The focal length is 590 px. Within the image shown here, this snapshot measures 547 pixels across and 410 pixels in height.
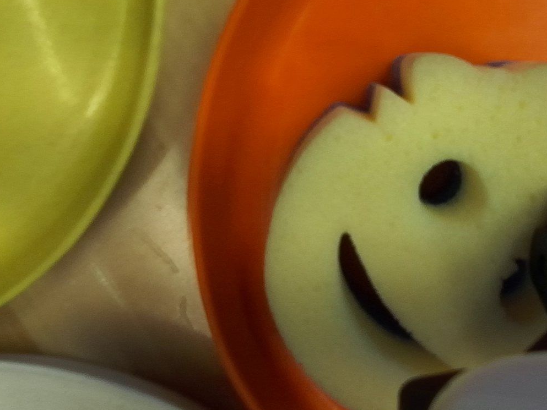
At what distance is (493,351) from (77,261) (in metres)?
0.134

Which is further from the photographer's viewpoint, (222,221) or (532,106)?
(222,221)

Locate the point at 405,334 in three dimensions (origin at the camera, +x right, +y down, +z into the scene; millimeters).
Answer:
(38, 38, 165)

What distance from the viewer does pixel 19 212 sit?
0.194m

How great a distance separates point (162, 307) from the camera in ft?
0.666

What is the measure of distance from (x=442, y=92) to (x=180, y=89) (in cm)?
8.2

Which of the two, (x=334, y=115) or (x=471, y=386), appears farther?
(x=334, y=115)

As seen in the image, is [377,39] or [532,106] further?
[377,39]

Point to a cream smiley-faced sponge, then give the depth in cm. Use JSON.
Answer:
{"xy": [476, 251], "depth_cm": 14.9}

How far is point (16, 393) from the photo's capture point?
211 millimetres

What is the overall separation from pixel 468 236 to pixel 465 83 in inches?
1.54

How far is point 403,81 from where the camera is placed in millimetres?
149

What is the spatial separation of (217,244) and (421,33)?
3.42 inches

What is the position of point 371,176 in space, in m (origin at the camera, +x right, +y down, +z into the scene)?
(0.025, -0.007, 0.149)

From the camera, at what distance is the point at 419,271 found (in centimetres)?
15.3

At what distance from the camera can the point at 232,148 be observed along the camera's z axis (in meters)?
0.178

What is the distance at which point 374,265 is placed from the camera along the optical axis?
6.05 inches

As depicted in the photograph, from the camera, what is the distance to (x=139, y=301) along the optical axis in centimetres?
20.3
